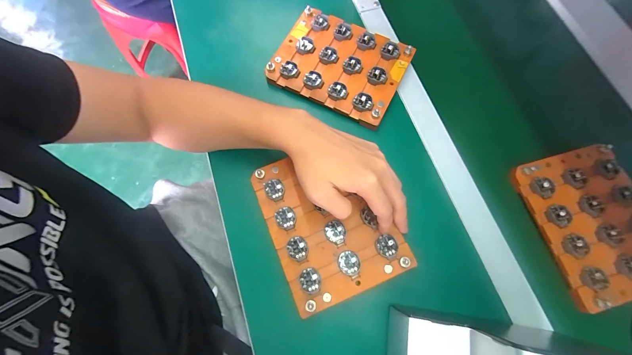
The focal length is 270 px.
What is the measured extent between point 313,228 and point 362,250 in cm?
6.4

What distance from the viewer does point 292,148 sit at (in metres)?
0.288

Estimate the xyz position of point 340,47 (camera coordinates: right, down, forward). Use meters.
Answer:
(0.037, -0.200, 0.417)

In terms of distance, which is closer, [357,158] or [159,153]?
[357,158]

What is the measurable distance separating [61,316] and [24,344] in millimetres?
26

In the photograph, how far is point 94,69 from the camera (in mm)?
321

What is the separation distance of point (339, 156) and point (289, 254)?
13.5 centimetres

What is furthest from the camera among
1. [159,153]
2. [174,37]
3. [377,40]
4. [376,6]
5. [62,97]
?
[159,153]

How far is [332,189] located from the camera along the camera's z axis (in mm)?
266

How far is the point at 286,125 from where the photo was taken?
300 mm

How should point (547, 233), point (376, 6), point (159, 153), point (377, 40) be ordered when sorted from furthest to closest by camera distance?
point (159, 153), point (376, 6), point (377, 40), point (547, 233)

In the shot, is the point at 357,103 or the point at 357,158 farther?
the point at 357,103

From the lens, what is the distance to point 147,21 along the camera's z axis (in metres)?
0.917

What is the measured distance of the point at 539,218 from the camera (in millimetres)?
357

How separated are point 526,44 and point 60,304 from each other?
172.2 centimetres

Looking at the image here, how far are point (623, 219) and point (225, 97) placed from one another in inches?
21.26

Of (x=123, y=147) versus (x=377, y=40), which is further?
(x=123, y=147)

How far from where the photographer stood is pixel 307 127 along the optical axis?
0.976ft

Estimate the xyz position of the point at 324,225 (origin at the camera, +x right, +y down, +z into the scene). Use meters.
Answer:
(0.011, 0.059, 0.336)

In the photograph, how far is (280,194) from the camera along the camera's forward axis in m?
0.348

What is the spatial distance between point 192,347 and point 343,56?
1.487ft

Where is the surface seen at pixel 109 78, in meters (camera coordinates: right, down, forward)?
(-0.249, -0.120, 0.328)

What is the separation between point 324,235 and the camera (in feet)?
1.093
